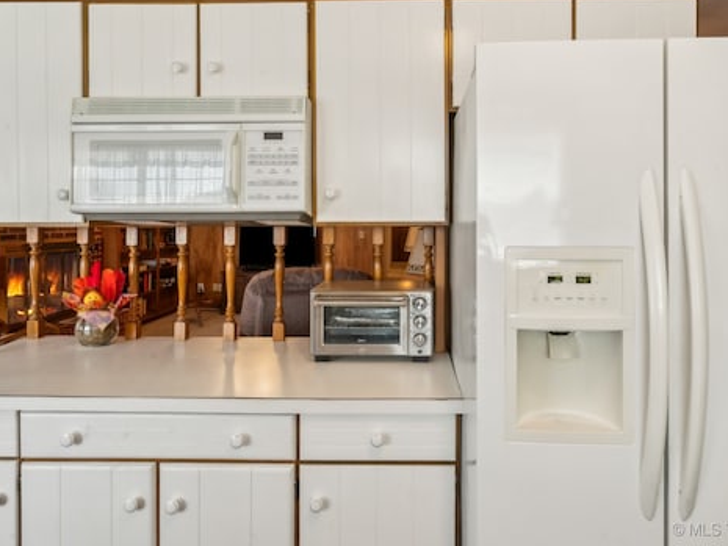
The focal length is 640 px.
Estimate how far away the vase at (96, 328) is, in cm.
240.8
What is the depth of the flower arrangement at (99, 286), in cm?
245.1
